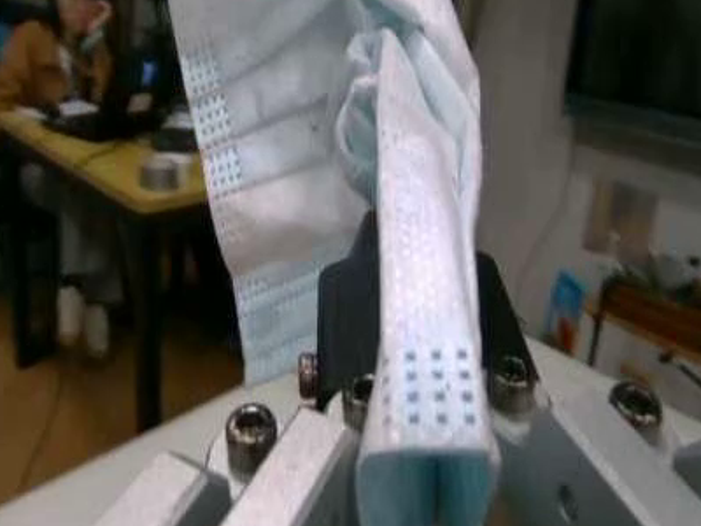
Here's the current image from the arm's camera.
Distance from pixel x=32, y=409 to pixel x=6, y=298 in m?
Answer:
It comes to 0.77 m.
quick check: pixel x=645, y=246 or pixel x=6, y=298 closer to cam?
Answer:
Pixel x=645, y=246, by the look of it.
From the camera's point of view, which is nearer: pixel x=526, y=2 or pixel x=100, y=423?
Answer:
I'd say pixel x=100, y=423.
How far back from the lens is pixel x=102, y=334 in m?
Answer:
Depth: 2.30 m.
